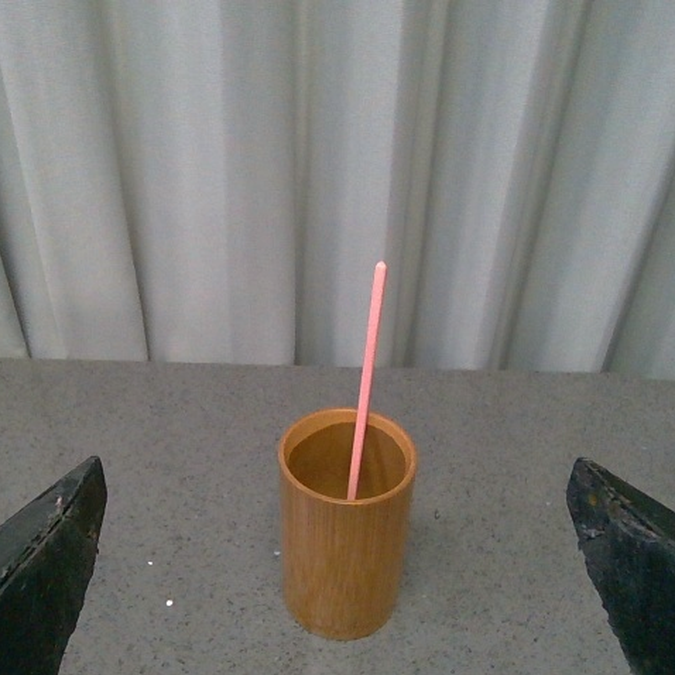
In reality, the smooth orange-brown bamboo cylinder holder is 2.8in wide.
From one end to the other, the smooth orange-brown bamboo cylinder holder is roughly 5.8in.
The smooth orange-brown bamboo cylinder holder lies at roughly 12.4in from the camera.
